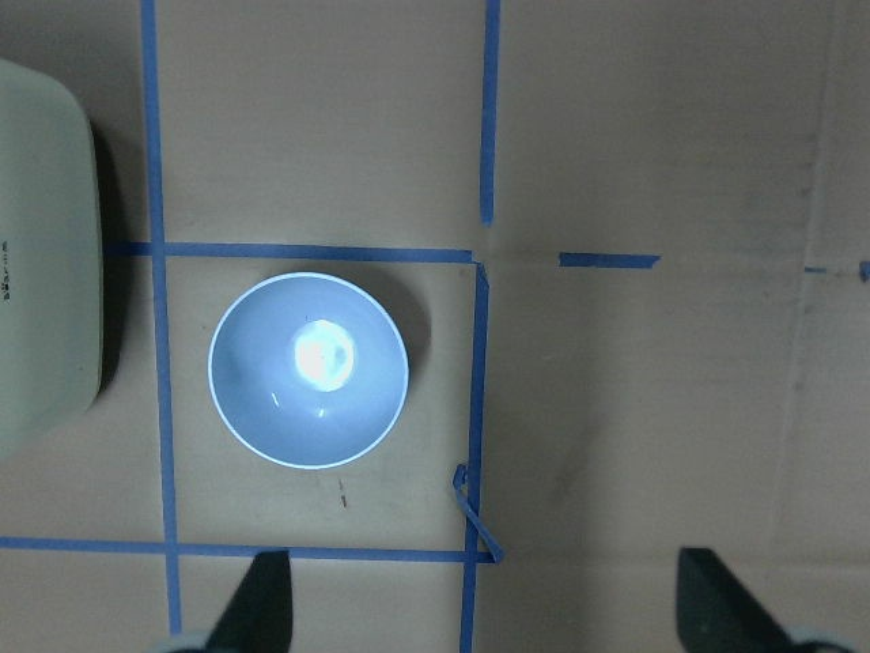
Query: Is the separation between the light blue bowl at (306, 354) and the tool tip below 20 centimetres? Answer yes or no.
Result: no
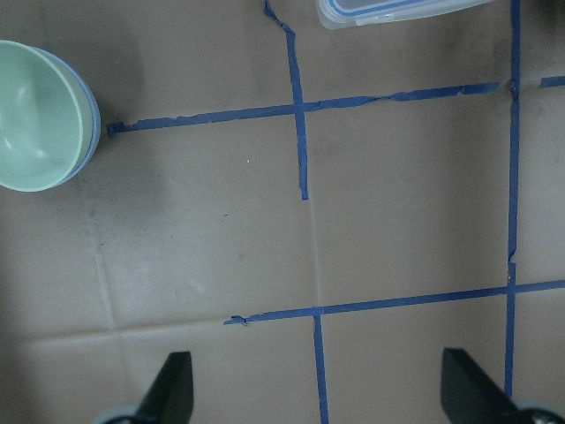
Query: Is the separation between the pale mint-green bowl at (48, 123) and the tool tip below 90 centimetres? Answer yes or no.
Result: yes
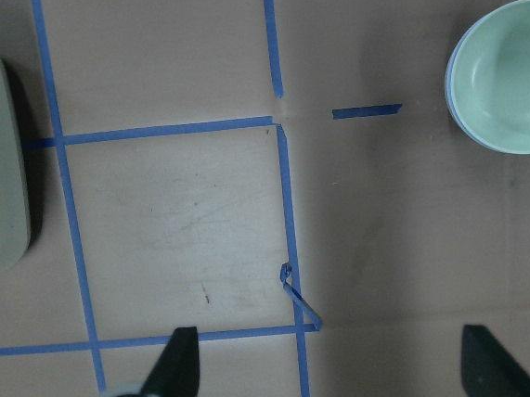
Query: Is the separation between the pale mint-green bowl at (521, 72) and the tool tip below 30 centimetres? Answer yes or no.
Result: no
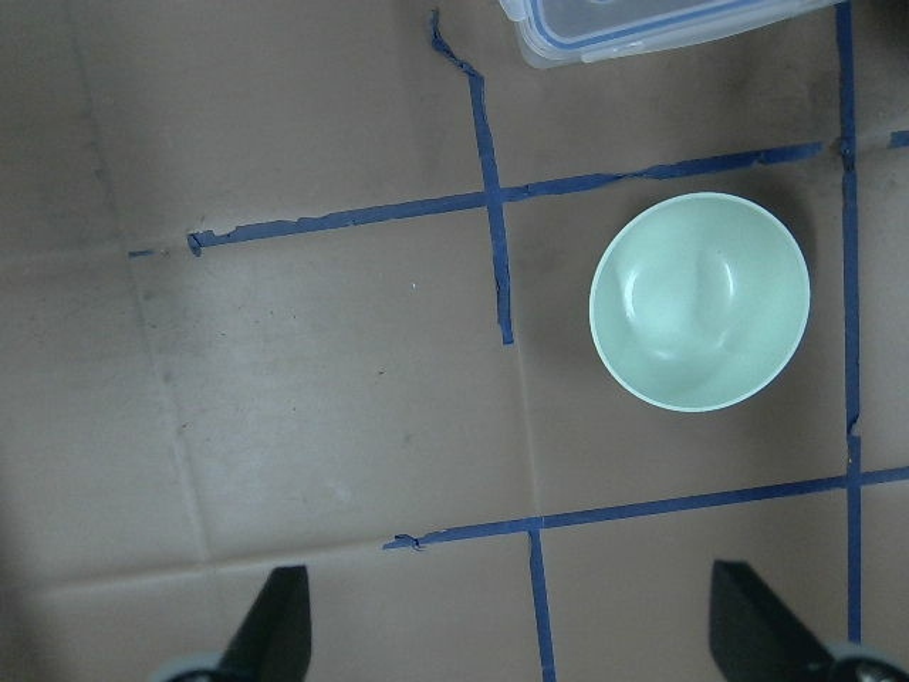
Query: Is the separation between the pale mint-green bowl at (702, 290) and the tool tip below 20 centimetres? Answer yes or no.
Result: no
